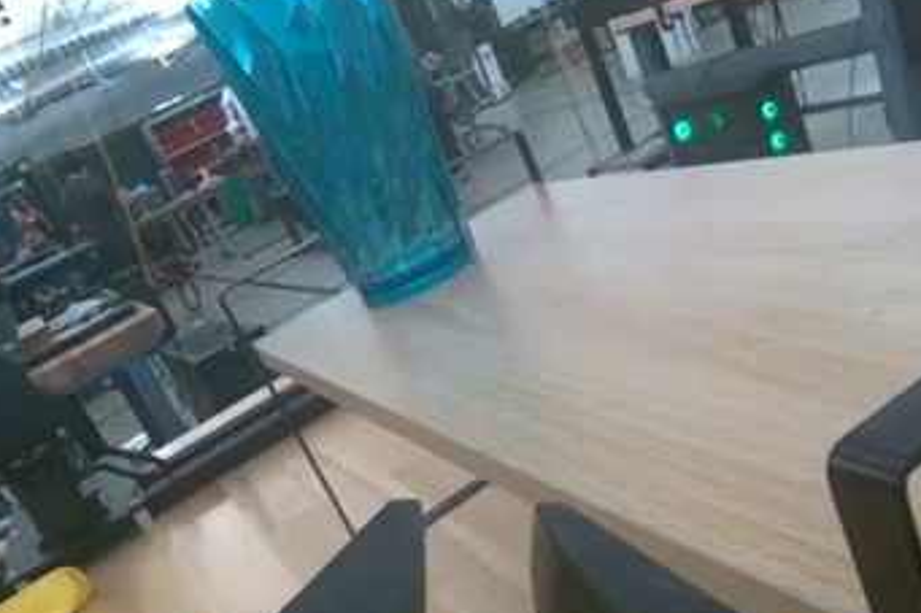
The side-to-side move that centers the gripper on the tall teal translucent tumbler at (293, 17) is 6.1 cm left.
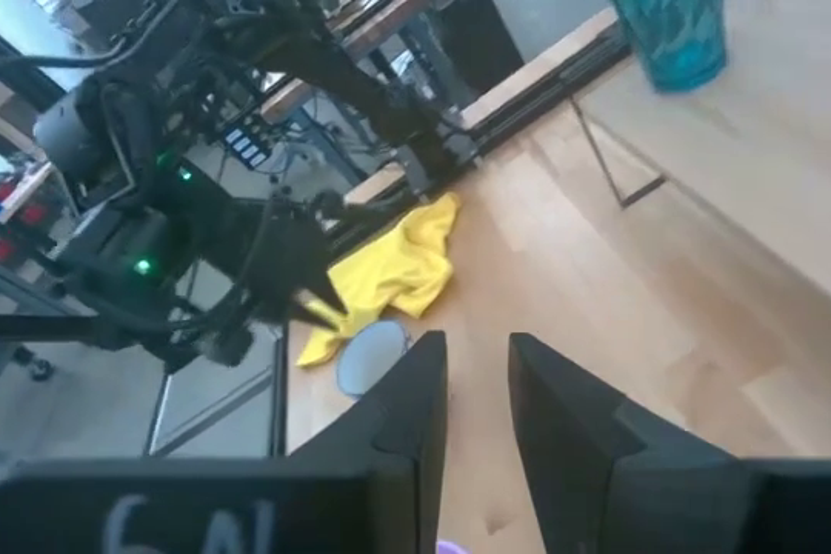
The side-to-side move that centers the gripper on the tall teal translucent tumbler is 17.3 cm right.
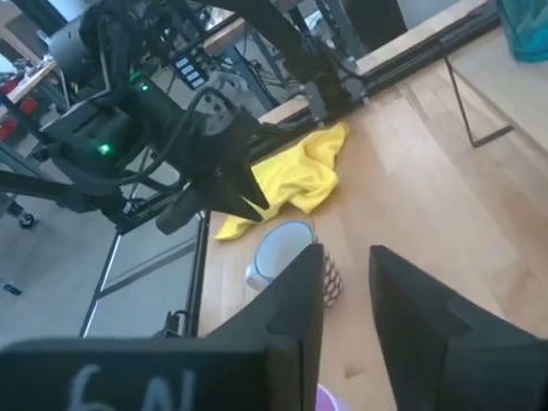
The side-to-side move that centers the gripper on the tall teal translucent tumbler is 21.6 cm right.
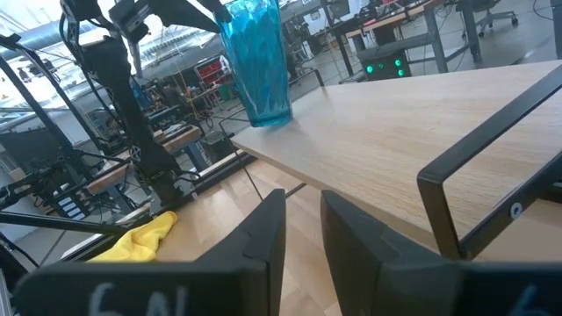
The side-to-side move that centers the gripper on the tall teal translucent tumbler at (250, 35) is 5.1 cm left.
